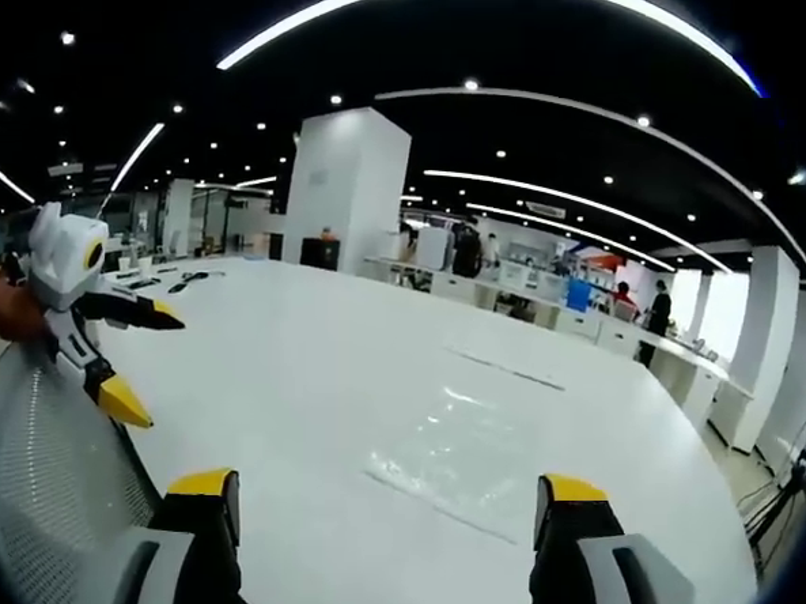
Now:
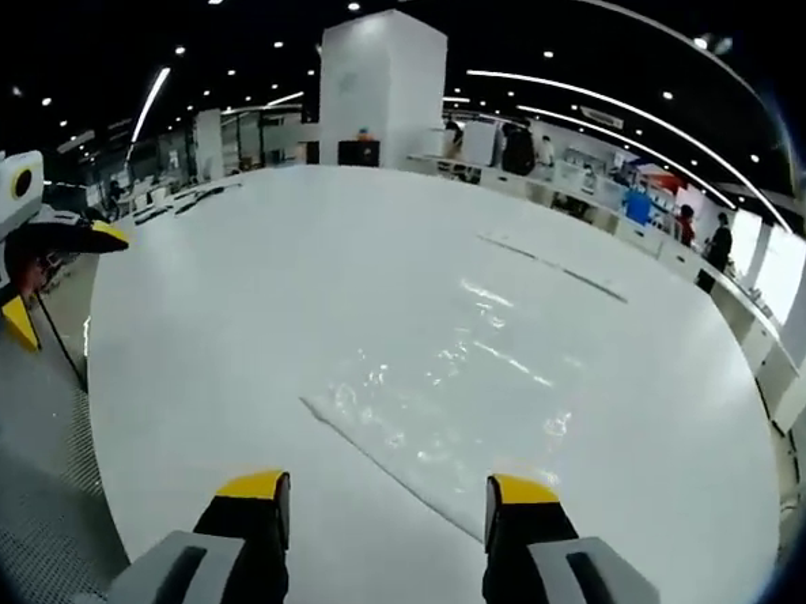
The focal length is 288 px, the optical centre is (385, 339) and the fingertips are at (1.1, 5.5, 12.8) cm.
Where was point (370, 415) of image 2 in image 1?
[418, 481]
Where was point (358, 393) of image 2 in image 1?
[401, 468]
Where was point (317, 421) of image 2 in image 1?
[380, 483]
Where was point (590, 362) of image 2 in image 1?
[540, 442]
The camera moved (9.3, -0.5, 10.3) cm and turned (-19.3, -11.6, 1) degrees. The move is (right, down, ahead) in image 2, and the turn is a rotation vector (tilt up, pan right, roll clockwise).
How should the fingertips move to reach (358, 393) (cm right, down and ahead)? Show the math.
In image 1: (401, 468)
Lens distortion: small
Without the rotation = (401, 468) rotated by (19.3, 11.6, -1) degrees = (459, 364)
Disparity in x = 459 - 358 = 101 px
Pixels from centre = 459 - 385 = 74 px
Depth = (focal length · move right - pixels from centre · move ahead) / disparity = (288 · 9.3 - 74 · 10.3) / 101 = (2678.4 - 762.2) / 101 = 1916.2 / 101 = 19.0 cm
Right of the camera = (x - centre x) · depth / focal length = (358 - 385) · 19.0 / 288 = -1.8 cm
Down from the camera = (y - centre y) · depth / focal length = (393 - 339) · 19.0 / 288 = 3.6 cm
Offset = (right, down, depth) - fingertips = (-1.8, 3.6, 19.0) - (1.1, 5.5, 12.8) = (-2.9, -1.9, 6.2) cm
Between the fingers? no
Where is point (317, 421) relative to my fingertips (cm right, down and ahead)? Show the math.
In image 1: (380, 483)
Lens distortion: small
Without the rotation = (380, 483) rotated by (19.3, 11.6, -1) degrees = (439, 376)
Disparity in x = 439 - 317 = 122 px
Pixels from centre = 439 - 385 = 54 px
Depth = (focal length · move right - pixels from centre · move ahead) / disparity = (288 · 9.3 - 54 · 10.3) / 122 = (2678.4 - 556.2) / 122 = 2122.2 / 122 = 17.4 cm
Right of the camera ≈ -4.3 cm
Down from the camera ≈ 5.2 cm
Offset = (right, down, depth) - fingertips = (-4.3, 5.2, 17.4) - (1.1, 5.5, 12.8) = (-5.4, -0.3, 4.6) cm
Between the fingers? no
